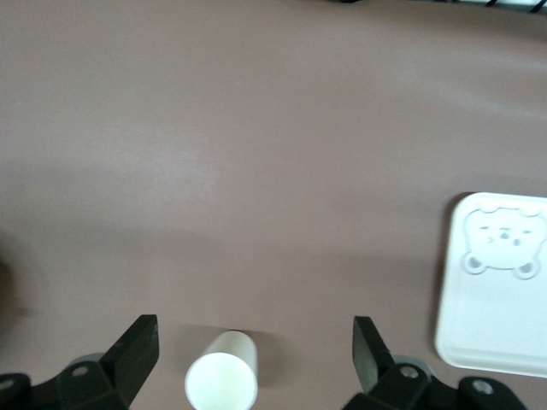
**Could you estimate how far the spot at pixel column 285, row 55 is from the camera, in centimeters?**
41.4

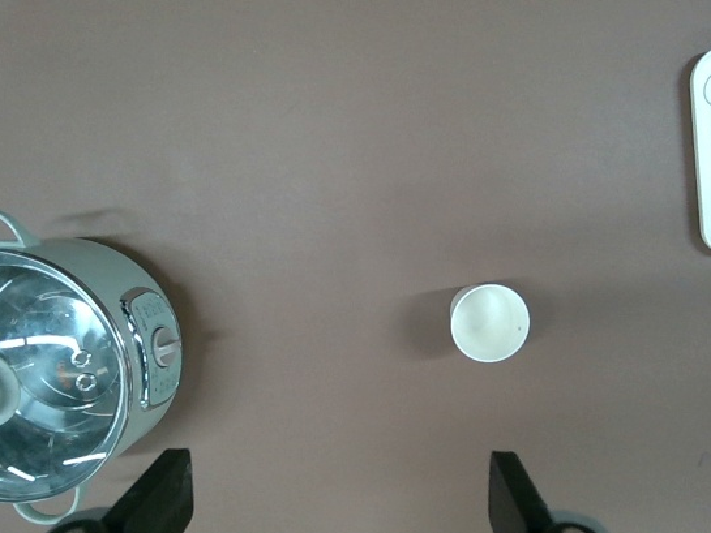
**Could you estimate how far the spot at pixel column 69, row 489 is from the camera, in centimeters?**
47.9

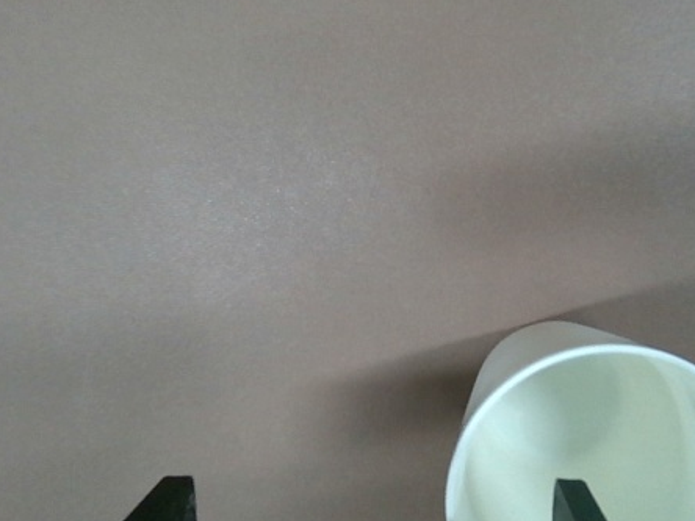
**Could you estimate how far the spot at pixel column 460, row 33 is from the camera, in centimeters?**
21.2

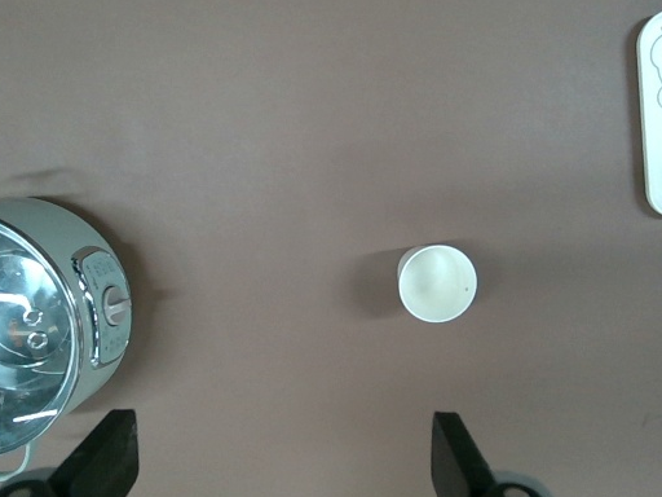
**Could you estimate how far the spot at pixel column 168, row 262 is from the camera, in centimeters?**
57.8

